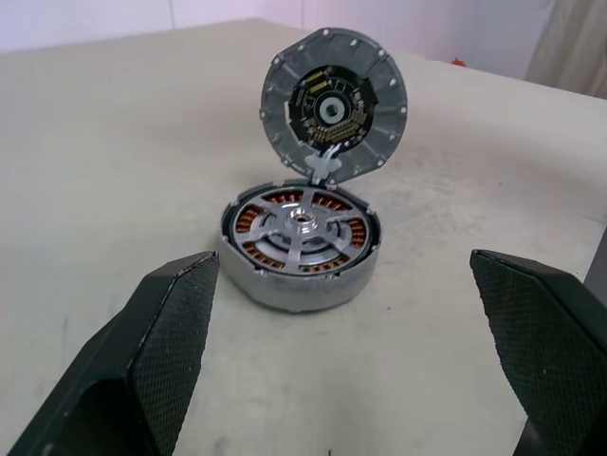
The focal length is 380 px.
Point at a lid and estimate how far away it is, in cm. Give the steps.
Pixel: (334, 109)
Endpoints: (301, 41), (367, 172)
Apparent size = sqrt((367 - 301)^2 + (172 - 41)^2) = 147 px
Physical size: about 8.9 cm
Depth = focal length * physical size / apparent size = 380 * 8.9 / 147 = 23.0 cm
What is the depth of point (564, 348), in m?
0.07
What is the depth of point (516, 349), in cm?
8.0
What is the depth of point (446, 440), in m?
0.15
